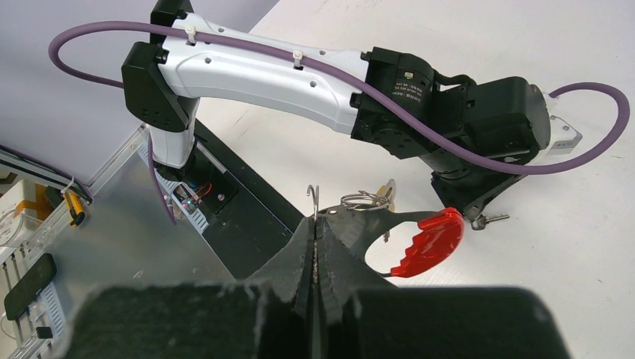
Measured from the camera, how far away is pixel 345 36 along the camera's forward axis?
72.6cm

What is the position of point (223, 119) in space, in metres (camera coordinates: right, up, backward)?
(-0.223, 0.148, -0.759)

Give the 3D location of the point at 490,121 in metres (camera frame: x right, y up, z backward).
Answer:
(0.145, 0.051, -0.270)

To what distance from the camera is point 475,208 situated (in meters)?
0.437

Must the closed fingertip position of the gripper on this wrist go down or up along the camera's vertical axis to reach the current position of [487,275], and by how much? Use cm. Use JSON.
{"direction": "down", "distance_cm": 11.0}

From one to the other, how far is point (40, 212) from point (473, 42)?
4.826 feet

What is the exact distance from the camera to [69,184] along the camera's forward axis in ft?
2.621

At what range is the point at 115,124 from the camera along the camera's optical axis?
811 millimetres

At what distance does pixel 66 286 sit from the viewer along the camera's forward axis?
28.36 inches

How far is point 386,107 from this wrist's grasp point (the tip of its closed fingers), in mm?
161

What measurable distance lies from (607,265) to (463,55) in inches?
15.85

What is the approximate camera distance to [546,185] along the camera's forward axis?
458mm

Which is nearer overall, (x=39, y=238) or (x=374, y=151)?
(x=374, y=151)

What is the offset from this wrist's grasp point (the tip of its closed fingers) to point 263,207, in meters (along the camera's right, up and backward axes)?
(-0.103, -0.031, -0.467)

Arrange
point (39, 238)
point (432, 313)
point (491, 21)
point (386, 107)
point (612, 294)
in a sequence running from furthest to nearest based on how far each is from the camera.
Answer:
1. point (39, 238)
2. point (491, 21)
3. point (612, 294)
4. point (386, 107)
5. point (432, 313)

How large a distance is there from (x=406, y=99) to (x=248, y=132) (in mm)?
491

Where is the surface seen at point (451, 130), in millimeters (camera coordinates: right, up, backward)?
(119, 46, -287)

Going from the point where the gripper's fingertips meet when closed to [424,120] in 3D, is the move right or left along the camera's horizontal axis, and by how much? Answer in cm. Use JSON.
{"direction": "right", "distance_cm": 9.8}

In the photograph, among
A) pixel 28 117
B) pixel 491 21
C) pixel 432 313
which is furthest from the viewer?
pixel 28 117

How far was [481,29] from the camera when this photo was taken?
605 millimetres

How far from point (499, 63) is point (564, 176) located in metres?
0.228

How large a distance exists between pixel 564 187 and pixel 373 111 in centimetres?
35.0

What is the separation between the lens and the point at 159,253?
662 millimetres

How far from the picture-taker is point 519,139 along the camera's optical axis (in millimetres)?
273

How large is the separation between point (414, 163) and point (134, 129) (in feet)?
2.369

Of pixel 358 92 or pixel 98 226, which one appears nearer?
pixel 358 92
